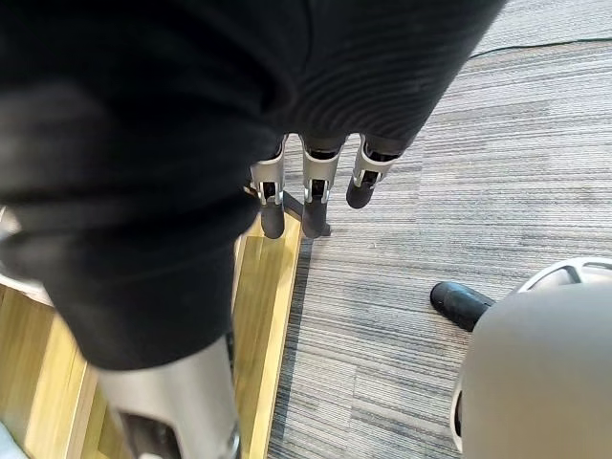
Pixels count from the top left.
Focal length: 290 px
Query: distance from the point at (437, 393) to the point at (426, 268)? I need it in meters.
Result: 0.216
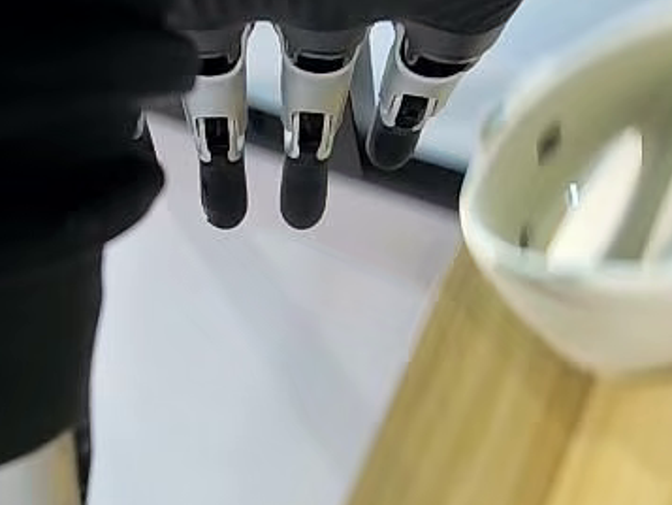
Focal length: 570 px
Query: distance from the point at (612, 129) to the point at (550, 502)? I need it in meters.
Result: 0.134
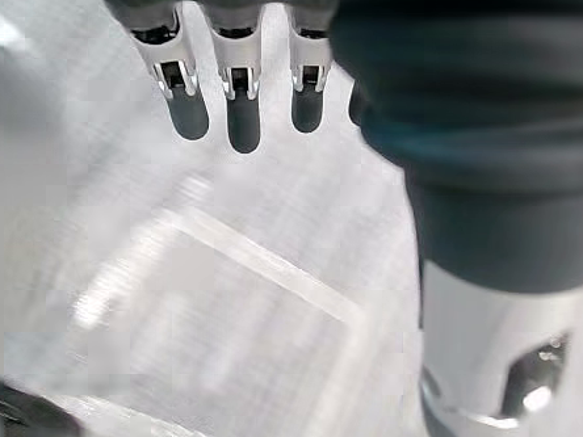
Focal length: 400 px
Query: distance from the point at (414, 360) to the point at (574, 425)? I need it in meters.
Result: 0.532
